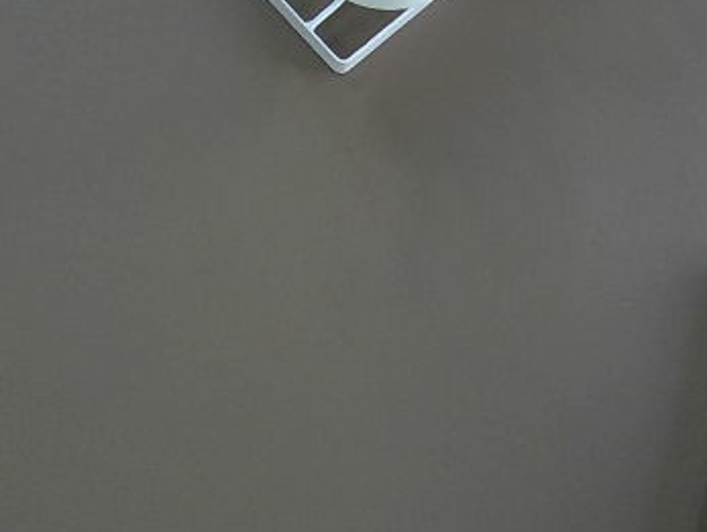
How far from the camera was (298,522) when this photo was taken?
43.4 centimetres

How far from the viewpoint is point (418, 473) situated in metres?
0.443

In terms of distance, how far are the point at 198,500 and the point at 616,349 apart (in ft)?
0.692

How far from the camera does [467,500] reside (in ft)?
1.453

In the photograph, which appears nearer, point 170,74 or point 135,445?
point 135,445

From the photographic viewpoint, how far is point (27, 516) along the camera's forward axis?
42.4 cm

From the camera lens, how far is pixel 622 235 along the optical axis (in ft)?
1.555

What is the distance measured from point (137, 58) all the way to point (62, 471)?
19.7cm

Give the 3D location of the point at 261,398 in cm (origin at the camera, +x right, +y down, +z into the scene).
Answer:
(-4.2, 6.1, 44.3)

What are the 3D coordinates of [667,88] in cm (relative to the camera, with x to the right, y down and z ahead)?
(16.6, -9.4, 49.1)

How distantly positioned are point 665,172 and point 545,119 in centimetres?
6.9

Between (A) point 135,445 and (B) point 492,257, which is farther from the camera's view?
(B) point 492,257

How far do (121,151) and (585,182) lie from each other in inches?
9.05

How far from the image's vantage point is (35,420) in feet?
1.416

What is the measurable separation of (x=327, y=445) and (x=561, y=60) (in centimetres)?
23.0

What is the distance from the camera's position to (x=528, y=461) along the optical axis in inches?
17.67

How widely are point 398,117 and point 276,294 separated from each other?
108 mm

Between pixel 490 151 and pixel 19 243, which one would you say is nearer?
pixel 19 243

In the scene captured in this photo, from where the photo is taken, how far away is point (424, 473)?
44.3 cm

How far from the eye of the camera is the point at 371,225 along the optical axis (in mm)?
462

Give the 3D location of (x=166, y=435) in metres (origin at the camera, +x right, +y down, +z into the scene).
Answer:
(-0.084, 0.076, 0.436)
